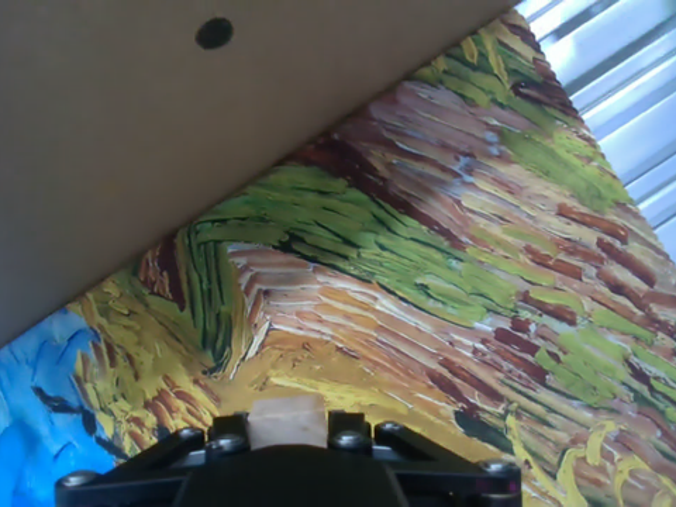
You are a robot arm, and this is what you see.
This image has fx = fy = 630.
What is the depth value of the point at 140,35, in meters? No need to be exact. 0.33 meters.
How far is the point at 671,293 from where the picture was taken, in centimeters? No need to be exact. 50 centimeters.
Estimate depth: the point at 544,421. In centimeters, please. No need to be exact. 50 centimeters.
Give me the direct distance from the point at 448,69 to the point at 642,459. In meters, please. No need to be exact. 0.33 meters.
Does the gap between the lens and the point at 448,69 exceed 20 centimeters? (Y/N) Y.
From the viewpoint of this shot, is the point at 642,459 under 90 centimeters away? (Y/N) Y.
